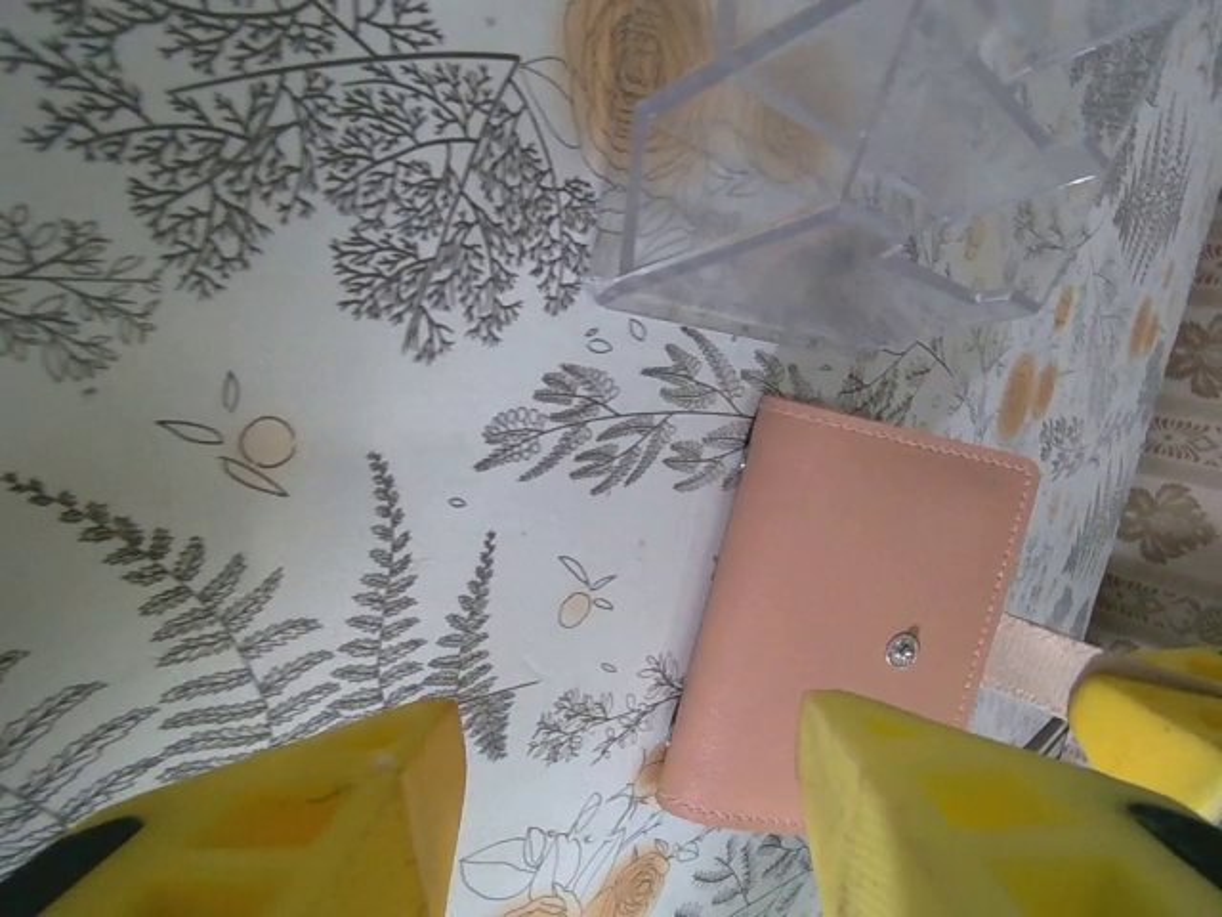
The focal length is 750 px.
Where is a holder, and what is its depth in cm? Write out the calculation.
Position in the image: (860, 612)
Edges: (710, 599), (1067, 697)
Size in the image = √((1067 − 710)² + (697 − 599)²) = 370 px
True size ≈ 9.7 cm
Distance from the camera = focal length × true size / size in the image = 750 × 9.7 / 370 = 19.7 cm
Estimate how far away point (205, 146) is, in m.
0.087
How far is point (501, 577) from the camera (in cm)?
13.7
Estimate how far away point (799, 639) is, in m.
0.180
